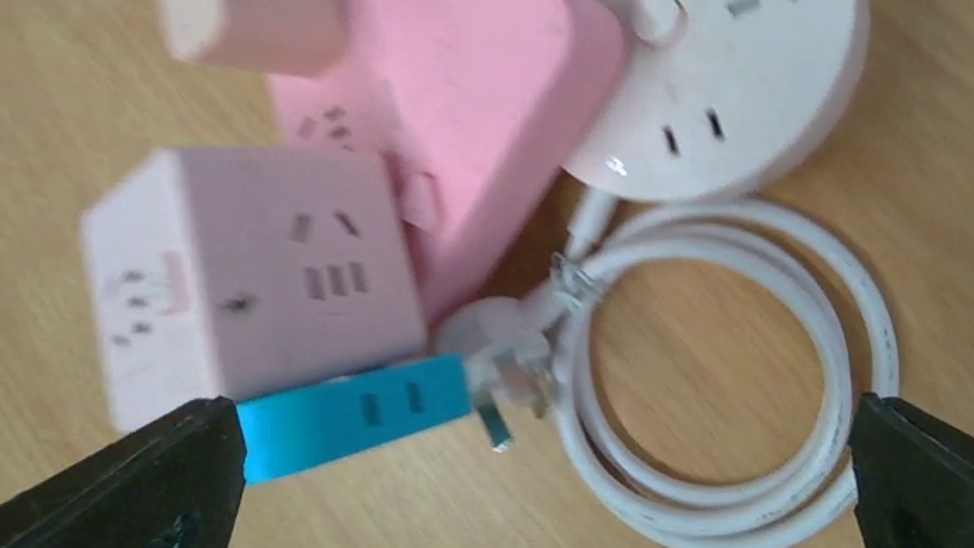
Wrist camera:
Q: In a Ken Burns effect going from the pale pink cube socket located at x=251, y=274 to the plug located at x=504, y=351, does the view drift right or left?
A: right
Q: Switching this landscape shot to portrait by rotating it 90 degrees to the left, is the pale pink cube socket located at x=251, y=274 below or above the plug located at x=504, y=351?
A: below
